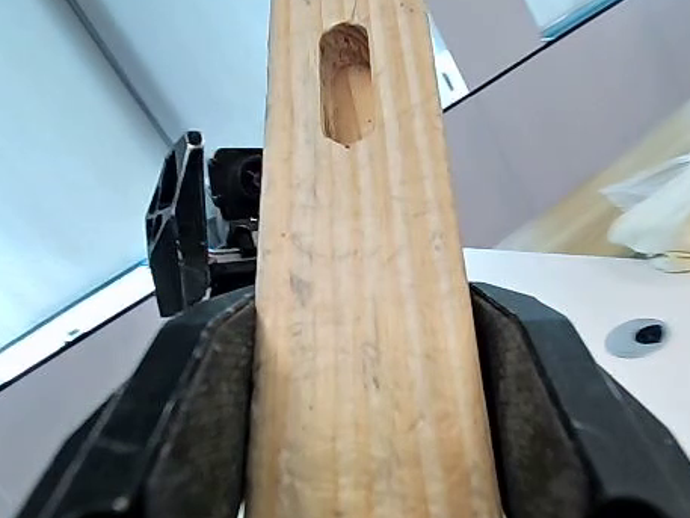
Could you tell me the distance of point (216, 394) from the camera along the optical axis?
0.215 ft

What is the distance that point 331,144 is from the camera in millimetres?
98

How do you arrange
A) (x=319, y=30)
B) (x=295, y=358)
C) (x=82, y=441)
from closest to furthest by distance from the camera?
(x=82, y=441) → (x=295, y=358) → (x=319, y=30)

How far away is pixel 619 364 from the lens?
16.94 inches

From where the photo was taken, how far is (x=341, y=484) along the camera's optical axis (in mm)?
67

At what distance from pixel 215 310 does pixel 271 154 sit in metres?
0.039

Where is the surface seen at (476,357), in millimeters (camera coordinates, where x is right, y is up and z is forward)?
(22, -16, 74)

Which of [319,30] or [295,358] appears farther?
[319,30]

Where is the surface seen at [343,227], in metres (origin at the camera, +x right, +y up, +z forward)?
(0.000, 0.006, 0.088)

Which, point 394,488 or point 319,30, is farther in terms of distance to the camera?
point 319,30

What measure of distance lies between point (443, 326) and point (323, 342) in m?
0.020

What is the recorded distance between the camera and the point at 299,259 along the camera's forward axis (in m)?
0.086

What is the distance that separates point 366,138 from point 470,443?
6.3cm

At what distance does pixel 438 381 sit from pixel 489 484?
0.016 metres

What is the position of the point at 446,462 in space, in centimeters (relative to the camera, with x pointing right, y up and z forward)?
(1.5, -3.0, 6.6)

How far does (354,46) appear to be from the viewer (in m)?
0.112

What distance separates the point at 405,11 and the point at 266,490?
107 mm

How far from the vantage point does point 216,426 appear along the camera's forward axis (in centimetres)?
6.5

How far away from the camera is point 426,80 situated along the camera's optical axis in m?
0.103

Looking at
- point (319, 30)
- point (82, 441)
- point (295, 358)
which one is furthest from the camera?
point (319, 30)

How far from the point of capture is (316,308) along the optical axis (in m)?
0.080

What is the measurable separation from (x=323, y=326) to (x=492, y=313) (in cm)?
2.9
